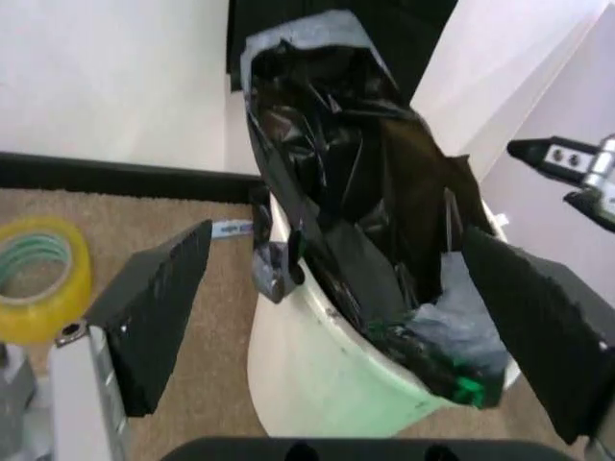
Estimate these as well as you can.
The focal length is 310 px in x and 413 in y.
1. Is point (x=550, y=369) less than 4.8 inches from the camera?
Yes
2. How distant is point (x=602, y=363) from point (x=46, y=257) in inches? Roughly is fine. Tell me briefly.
About 21 inches, straight-line.
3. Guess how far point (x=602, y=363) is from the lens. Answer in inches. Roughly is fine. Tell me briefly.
Looks like 3 inches.
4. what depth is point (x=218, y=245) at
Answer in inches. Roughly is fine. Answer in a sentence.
It's about 21 inches away.
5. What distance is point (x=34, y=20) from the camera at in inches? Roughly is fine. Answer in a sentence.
It's about 14 inches away.
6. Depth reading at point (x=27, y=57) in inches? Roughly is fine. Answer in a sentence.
It's 15 inches away.
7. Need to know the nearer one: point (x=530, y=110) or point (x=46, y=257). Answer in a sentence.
Point (x=46, y=257) is the nearer one.
